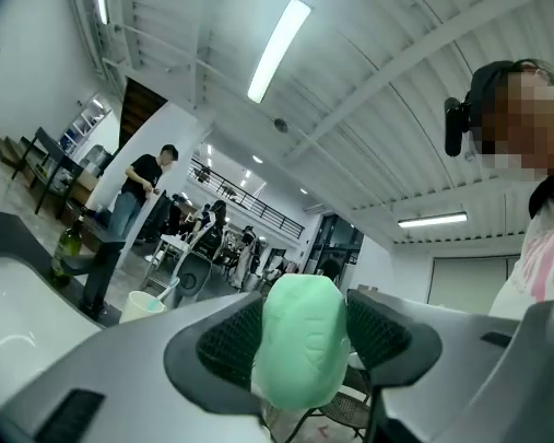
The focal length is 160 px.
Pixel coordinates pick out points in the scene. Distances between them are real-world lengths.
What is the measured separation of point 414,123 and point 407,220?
1684mm

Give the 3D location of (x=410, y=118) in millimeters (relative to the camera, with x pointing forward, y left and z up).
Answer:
(1199, -1380, 1089)

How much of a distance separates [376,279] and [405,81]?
4.54 m

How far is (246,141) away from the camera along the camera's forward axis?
2.66m

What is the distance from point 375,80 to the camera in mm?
1010

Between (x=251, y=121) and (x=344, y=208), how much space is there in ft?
8.16

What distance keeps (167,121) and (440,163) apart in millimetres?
4252

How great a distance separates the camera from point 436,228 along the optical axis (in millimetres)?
2449

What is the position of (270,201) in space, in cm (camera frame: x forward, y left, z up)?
(483.6, 20.0, 57.7)

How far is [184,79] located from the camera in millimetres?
2049

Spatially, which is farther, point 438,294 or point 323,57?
point 438,294

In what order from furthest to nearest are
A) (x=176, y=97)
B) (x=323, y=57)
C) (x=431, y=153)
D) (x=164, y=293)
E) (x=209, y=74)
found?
(x=176, y=97) → (x=209, y=74) → (x=431, y=153) → (x=323, y=57) → (x=164, y=293)

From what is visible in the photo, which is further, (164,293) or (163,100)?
(163,100)

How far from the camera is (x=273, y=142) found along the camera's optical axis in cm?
271.9

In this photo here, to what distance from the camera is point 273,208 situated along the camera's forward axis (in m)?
4.87

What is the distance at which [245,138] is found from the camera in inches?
104.31

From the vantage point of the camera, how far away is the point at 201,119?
2.43 metres

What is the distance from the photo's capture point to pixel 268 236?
5.25m

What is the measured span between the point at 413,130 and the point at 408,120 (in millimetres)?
145

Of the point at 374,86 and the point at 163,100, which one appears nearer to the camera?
the point at 374,86

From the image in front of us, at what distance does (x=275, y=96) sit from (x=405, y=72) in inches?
61.50

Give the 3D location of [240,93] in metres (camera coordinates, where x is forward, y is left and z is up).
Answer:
(1.958, 0.568, 1.791)

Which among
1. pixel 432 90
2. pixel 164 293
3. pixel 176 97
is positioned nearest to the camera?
pixel 164 293
